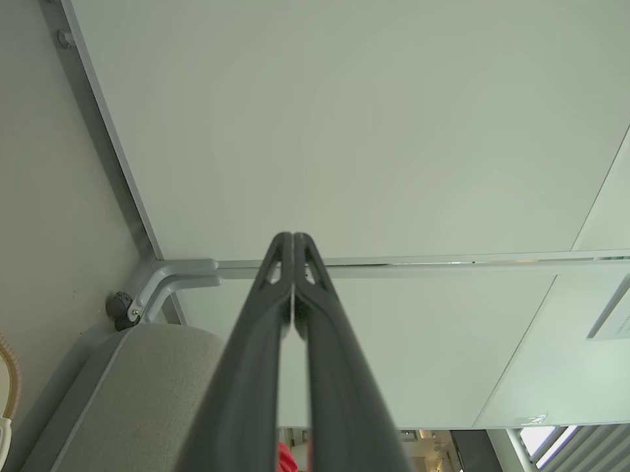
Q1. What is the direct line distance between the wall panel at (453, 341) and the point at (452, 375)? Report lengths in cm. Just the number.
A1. 22.1

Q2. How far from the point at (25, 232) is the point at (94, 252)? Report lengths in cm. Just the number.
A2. 19.6

